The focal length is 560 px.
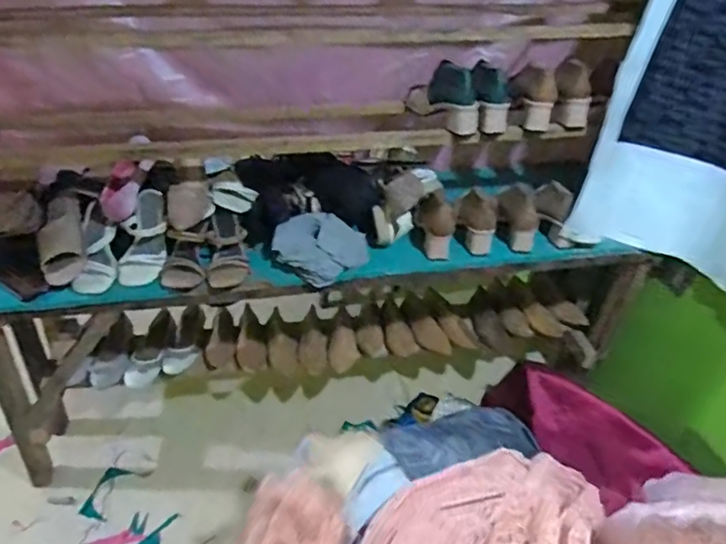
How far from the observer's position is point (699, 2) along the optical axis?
3.956 ft

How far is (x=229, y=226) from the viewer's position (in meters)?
1.251

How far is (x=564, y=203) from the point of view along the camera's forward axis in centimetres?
138.7

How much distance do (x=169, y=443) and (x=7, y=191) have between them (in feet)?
2.467

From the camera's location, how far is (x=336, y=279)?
117.5 cm

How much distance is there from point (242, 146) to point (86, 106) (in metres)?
0.342

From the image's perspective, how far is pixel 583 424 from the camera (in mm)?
1322

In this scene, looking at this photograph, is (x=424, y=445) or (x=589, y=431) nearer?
(x=424, y=445)

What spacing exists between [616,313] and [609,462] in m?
0.529

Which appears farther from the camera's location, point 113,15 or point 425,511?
point 113,15

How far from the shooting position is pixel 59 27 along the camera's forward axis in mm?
1023

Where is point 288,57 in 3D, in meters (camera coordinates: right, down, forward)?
(-0.179, -0.511, 1.357)

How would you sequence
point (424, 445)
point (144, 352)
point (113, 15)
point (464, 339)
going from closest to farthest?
point (424, 445) → point (113, 15) → point (144, 352) → point (464, 339)

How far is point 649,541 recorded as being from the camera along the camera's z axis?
552 millimetres

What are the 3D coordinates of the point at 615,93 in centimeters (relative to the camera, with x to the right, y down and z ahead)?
(52.9, -37.4, 121.2)

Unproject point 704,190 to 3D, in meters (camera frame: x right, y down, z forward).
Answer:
(0.737, -0.175, 1.244)

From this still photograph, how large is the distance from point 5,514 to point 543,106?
5.291ft

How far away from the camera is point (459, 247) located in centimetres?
127.4

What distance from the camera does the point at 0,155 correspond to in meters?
1.096

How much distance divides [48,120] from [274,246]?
0.533 metres

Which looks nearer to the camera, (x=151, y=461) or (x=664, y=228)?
(x=664, y=228)

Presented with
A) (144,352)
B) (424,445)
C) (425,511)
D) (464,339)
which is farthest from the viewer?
(464,339)

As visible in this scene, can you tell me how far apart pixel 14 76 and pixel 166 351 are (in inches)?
28.31
